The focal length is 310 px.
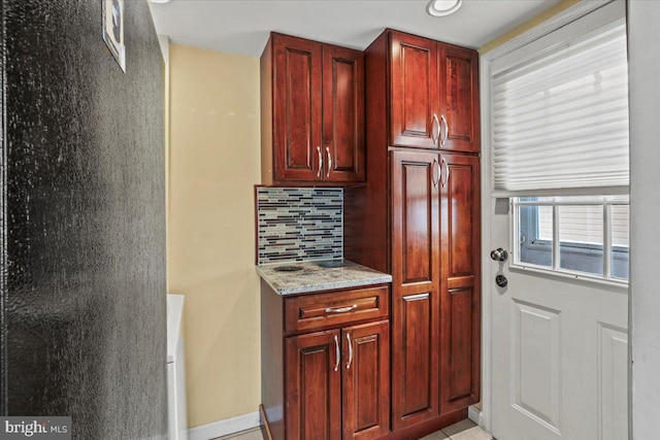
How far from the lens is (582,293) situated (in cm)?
150

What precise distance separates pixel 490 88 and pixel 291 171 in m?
1.37

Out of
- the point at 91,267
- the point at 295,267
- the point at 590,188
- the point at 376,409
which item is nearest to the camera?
the point at 91,267

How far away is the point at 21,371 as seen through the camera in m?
0.25

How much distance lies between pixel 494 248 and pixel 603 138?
80cm

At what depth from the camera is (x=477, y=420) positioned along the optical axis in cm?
202

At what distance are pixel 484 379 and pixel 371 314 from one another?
95 cm

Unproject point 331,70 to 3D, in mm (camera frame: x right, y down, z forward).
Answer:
(10, -932, 1937)

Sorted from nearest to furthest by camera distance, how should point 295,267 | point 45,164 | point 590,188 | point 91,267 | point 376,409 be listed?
point 45,164 → point 91,267 → point 590,188 → point 376,409 → point 295,267

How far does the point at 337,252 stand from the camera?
92.7 inches

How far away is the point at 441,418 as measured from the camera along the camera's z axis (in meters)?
1.99

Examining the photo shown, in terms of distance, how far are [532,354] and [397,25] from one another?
1.99 m

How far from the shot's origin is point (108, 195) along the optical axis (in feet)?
1.63

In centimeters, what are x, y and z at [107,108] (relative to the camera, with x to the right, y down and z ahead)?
(-35, -18, 49)

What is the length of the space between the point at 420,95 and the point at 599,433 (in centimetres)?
191

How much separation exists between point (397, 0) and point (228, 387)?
2445 mm

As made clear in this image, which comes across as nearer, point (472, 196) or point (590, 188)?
point (590, 188)

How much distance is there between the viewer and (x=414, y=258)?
1849mm

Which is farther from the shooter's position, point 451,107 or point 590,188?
point 451,107

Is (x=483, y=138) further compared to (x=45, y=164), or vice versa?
(x=483, y=138)

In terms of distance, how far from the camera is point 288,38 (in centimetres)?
183

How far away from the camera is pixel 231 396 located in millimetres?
2035

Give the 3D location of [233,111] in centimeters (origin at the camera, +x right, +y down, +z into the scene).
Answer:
(-64, -72, 207)
